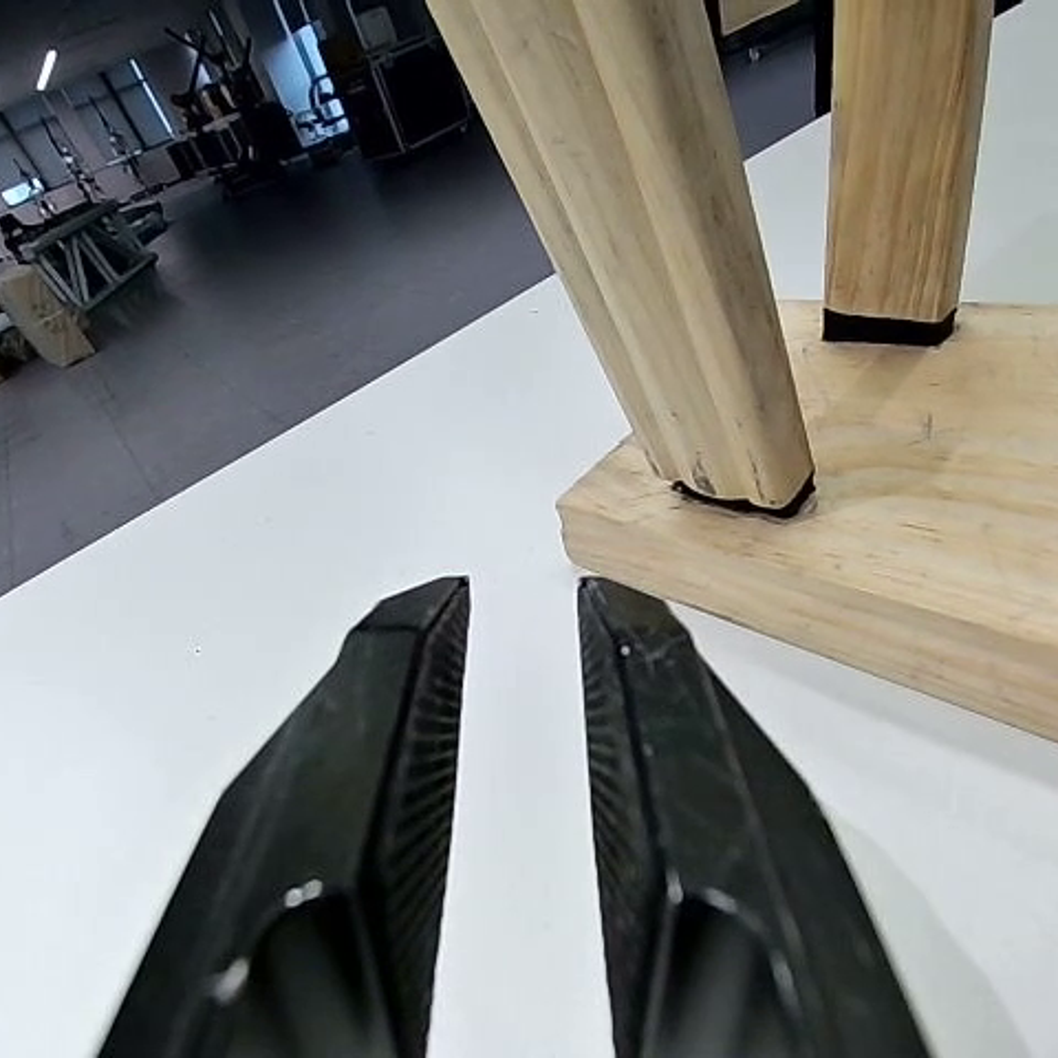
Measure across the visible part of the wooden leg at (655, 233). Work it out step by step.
Physical size ≈ 4.5 cm
Opposite edges: (562, 278), (745, 190)
Size in pixels = √((745 - 562)² + (278 - 190)²) = 203 px
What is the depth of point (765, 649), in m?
0.18
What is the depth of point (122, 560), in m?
0.32
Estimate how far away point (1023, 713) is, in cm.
13.8
